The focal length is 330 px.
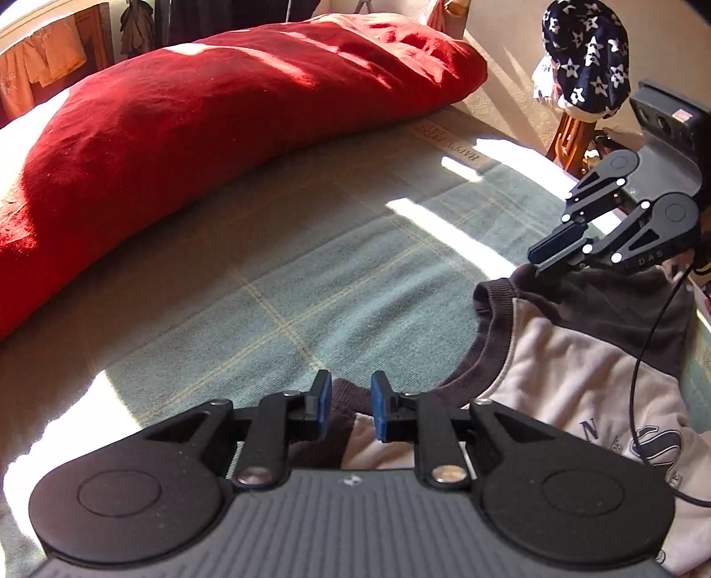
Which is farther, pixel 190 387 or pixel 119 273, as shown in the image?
pixel 119 273

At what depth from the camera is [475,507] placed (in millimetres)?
49

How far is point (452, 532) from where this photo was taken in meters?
0.043

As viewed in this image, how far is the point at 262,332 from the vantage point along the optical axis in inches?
8.45

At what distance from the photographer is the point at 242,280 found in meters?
0.233

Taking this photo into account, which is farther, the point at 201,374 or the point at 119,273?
the point at 119,273

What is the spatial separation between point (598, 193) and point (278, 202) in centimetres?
26.6

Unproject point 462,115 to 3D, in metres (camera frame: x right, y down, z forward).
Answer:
(0.159, -0.264, 0.404)

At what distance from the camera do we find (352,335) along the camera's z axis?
21.7 centimetres

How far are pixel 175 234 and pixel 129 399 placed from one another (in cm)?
14.2

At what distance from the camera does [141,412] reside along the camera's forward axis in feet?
0.585

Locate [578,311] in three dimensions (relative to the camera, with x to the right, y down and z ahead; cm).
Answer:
(18.3, 1.0, 22.2)

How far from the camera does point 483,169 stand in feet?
1.092

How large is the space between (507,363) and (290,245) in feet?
0.587

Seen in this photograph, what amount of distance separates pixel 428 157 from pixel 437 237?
0.122 m

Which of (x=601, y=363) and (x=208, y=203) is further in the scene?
(x=208, y=203)

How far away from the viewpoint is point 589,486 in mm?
47
